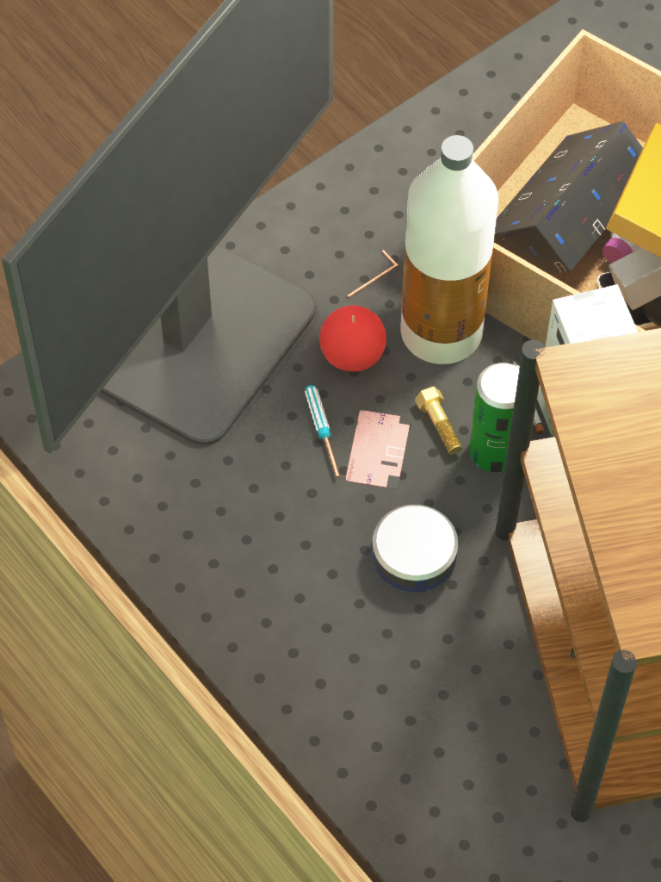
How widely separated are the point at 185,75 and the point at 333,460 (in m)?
0.470

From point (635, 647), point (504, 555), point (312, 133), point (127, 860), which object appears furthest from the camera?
point (312, 133)

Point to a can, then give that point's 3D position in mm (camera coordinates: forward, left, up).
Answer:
(493, 416), at (2119, -160, 24)

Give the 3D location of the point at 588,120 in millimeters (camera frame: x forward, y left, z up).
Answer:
(2446, -292, 364)

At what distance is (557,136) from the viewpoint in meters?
2.434

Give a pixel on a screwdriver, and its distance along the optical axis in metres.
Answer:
(320, 420), 2.232 metres

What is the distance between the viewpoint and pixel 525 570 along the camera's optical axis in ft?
7.031

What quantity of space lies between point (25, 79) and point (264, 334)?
5.103 feet

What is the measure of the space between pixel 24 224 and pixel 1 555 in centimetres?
136.3

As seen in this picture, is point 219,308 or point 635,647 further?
point 219,308

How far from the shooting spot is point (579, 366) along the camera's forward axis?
74.04 inches

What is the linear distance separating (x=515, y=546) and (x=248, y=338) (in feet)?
1.211

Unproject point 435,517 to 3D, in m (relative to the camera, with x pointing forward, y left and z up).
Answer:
(2.150, -0.105, -0.076)

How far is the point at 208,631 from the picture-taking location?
2.124 meters

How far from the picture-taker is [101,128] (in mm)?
3636

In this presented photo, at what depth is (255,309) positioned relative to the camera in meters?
2.305

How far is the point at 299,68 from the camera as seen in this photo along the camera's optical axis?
2.155m

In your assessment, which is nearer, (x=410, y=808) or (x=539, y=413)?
(x=410, y=808)

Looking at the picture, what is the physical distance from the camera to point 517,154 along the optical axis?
2.385m
